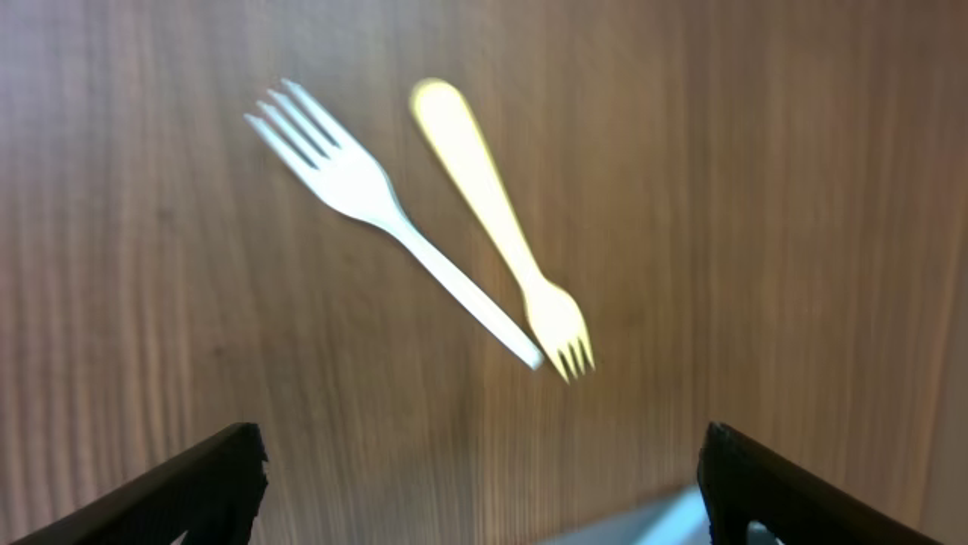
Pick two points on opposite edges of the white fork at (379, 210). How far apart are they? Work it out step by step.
True size: about 17.3 cm
Opposite edges: (271, 104), (538, 365)
Size in the image = sqrt((538 - 271)^2 + (365 - 104)^2) = 373 px
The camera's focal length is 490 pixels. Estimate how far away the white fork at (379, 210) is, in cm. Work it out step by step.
Distance from the camera = focal length * true size / size in the image = 490 * 17.3 / 373 = 22.7 cm
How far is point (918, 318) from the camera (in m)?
0.367
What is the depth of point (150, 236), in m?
0.189
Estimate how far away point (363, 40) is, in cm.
20.6
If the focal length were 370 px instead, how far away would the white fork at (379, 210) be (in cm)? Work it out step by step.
Distance from the camera = focal length * true size / size in the image = 370 * 17.3 / 373 = 17.2 cm
